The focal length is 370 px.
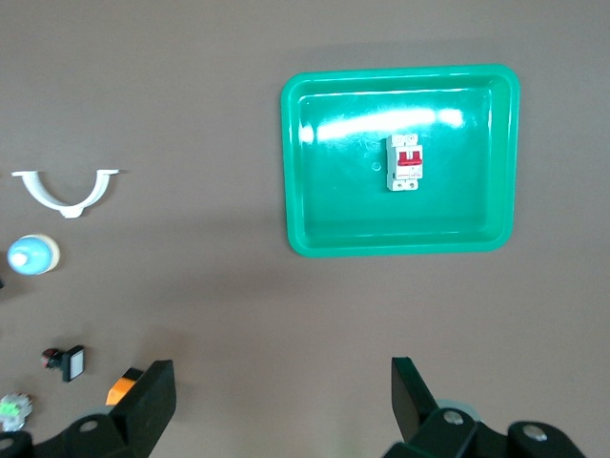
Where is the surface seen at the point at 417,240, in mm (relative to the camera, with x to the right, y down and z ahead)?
(168, 16, 559)

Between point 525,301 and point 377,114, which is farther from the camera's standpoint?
point 525,301

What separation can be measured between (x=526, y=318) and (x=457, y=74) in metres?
0.397

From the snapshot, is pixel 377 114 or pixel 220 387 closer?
pixel 377 114

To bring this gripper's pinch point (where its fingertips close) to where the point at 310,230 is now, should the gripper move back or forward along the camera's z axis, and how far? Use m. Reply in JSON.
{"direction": "forward", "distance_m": 0.413}

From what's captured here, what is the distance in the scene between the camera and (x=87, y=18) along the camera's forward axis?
0.530 metres

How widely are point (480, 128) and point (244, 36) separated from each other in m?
0.372

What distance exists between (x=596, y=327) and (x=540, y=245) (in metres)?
0.171

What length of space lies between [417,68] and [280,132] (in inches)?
8.40

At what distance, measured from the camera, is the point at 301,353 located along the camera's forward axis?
614 millimetres

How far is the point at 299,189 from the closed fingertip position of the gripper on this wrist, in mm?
411

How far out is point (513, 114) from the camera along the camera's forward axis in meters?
0.519

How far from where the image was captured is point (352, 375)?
619 mm

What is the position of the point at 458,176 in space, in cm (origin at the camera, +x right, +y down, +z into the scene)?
(23.0, -8.1, 55.8)

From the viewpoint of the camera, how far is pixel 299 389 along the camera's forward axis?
62.5 cm

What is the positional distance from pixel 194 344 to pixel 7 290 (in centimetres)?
32.3

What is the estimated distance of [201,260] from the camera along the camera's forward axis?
59.0cm

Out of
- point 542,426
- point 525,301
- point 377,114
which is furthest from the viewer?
point 525,301

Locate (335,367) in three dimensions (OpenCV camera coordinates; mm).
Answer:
(47, 230, 617)

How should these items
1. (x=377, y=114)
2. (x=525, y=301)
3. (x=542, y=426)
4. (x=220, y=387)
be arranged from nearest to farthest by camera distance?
(x=542, y=426), (x=377, y=114), (x=525, y=301), (x=220, y=387)

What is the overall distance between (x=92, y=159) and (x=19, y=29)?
206 millimetres

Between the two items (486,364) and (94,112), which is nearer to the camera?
(94,112)

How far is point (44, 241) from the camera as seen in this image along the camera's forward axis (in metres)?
0.571

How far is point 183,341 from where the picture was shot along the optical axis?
2.016ft

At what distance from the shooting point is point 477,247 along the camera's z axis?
1.798 feet

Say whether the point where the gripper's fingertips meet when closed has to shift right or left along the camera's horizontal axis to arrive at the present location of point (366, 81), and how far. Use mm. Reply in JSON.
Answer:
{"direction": "right", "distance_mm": 94}

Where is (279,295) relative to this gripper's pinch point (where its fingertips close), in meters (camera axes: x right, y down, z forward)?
(-0.034, 0.045, 0.433)
